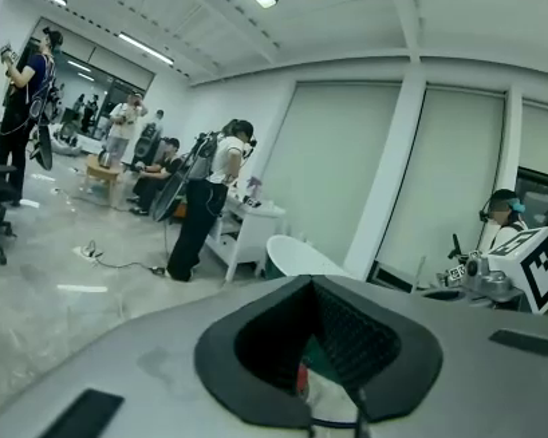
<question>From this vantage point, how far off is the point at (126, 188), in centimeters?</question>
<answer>330.3</answer>
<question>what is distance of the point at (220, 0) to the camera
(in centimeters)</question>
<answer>149.8</answer>
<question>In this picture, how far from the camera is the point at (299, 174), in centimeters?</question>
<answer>233.9</answer>
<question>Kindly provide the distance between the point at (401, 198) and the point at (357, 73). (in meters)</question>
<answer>1.493</answer>
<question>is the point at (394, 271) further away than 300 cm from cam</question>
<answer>No</answer>
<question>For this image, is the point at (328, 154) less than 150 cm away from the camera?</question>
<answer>No</answer>
